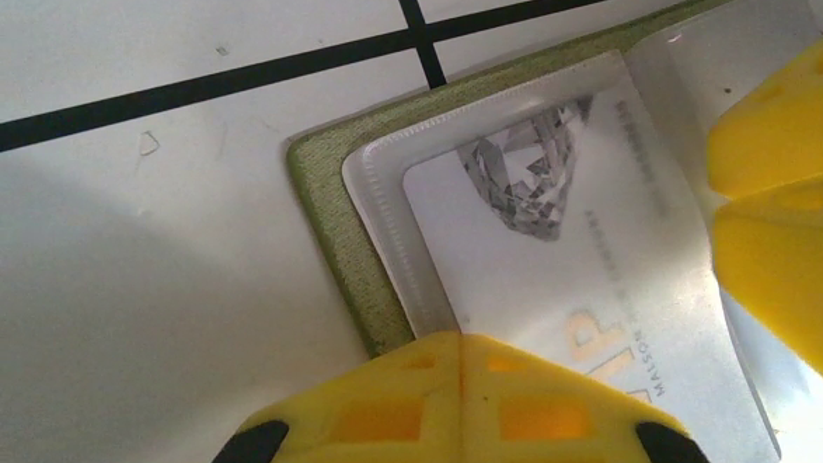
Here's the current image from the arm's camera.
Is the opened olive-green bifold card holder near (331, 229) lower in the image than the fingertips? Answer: no
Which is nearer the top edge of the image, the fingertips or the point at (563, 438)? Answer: the fingertips
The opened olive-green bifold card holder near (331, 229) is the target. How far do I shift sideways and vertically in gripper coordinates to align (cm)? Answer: 2.1 left, then 2.0 up
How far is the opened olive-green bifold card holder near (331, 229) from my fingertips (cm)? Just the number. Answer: 3.1
